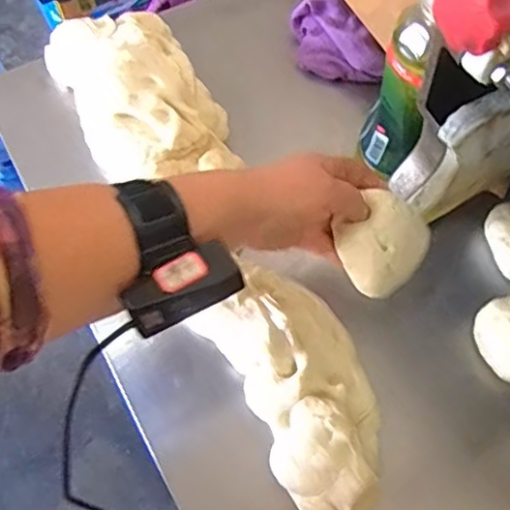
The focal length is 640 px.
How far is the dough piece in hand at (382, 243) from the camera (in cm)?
48.7
